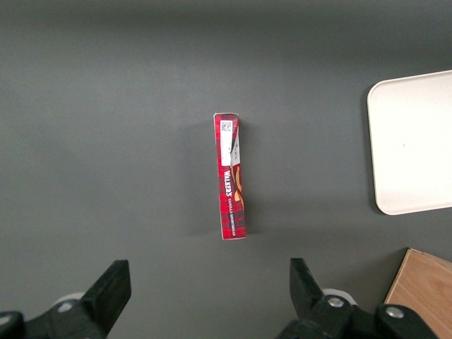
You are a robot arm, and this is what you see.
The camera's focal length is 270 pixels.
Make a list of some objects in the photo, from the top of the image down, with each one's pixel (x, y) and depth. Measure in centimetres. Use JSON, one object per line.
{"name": "white tray", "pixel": [410, 119], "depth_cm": 53.2}
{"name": "red plaid shortbread box", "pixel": [226, 125], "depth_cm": 43.7}
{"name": "brown wooden block", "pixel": [422, 283], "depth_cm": 50.6}

